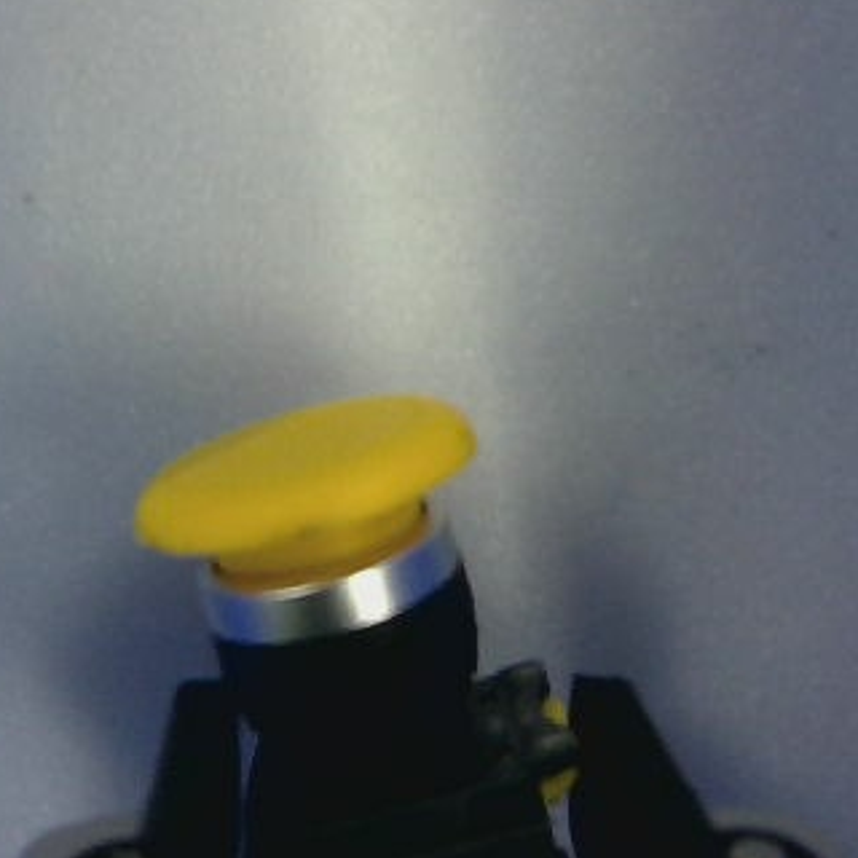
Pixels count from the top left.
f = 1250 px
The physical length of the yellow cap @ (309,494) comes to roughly 3.9 centimetres.
